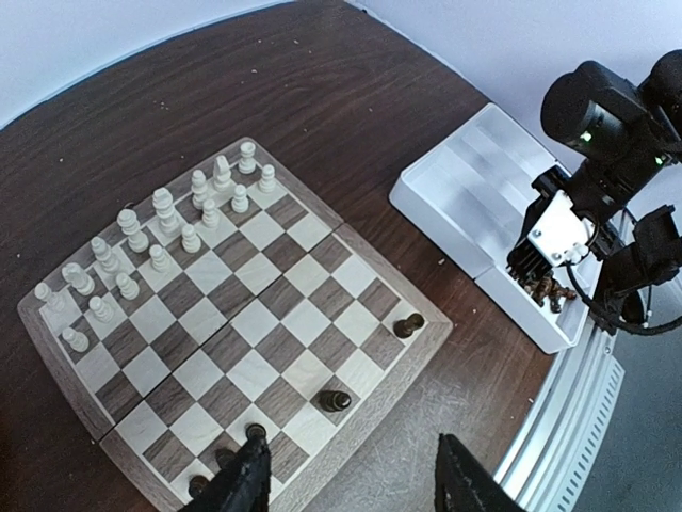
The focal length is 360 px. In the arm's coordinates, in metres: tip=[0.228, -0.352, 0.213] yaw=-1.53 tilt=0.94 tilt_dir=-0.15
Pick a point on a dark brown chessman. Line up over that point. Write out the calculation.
Dark brown chessman: pixel (403, 328)
Where the gripper would land: (293, 444)
Error right in the image: about 0.085 m
Error up in the image: about 0.098 m
Image right, in the arm's axes = (cos(yaw), sin(yaw)) = (cos(-1.53), sin(-1.53)) = (0.041, -0.999)
Image up, in the arm's axes = (-sin(yaw), cos(yaw)) = (0.999, 0.041)
Move = error right * image right + error up * image up = 0.085 * (0.041, -0.999) + 0.098 * (0.999, 0.041) = (0.101, -0.081) m
Target = tip + move = (0.228, -0.352) + (0.101, -0.081) = (0.329, -0.433) m
Length of the move = sqrt(0.101^2 + (-0.081)^2) = 0.129 m
Already lined up (within 0.02 m)? 0.129 >= 0.02, so no
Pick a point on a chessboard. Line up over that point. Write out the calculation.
Chessboard: pixel (278, 312)
Where the gripper would land: (293, 444)
Error right in the image: about -0.019 m
Error up in the image: about 0.104 m
Image right, in the arm's axes = (cos(yaw), sin(yaw)) = (cos(-1.53), sin(-1.53)) = (0.041, -0.999)
Image up, in the arm's axes = (-sin(yaw), cos(yaw)) = (0.999, 0.041)
Move = error right * image right + error up * image up = -0.019 * (0.041, -0.999) + 0.104 * (0.999, 0.041) = (0.103, 0.023) m
Target = tip + move = (0.228, -0.352) + (0.103, 0.023) = (0.331, -0.329) m
Length of the move = sqrt(0.103^2 + 0.023^2) = 0.106 m
Already lined up (within 0.02 m)? 0.106 >= 0.02, so no
